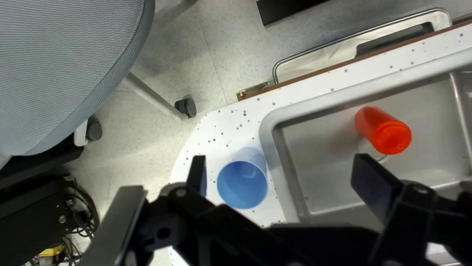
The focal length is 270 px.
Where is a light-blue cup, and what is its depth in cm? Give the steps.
Pixel: (241, 181)
Edge pixels: (217, 180), (265, 176)
Size in pixels = √((265 - 217)² + (180 - 176)²) = 48 px
Actual size ≈ 4.2 cm
Depth = focal length · actual size / size in pixels = 270 · 4.2 / 48 = 23.6 cm
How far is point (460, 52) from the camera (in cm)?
24.8
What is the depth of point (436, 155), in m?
0.336
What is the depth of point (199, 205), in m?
0.100
